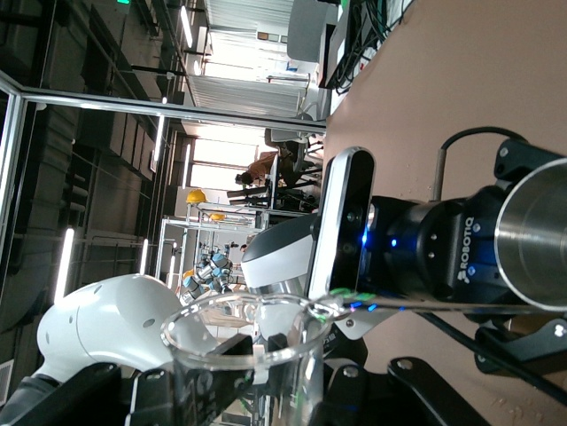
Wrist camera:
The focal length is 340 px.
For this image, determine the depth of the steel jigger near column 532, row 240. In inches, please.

5.5 inches

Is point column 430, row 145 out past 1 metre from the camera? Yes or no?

no

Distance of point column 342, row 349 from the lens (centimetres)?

27.1 centimetres

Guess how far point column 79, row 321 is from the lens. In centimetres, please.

43.5 centimetres

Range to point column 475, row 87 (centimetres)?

46.4 centimetres

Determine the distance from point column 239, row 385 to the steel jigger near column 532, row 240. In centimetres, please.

12.8 centimetres

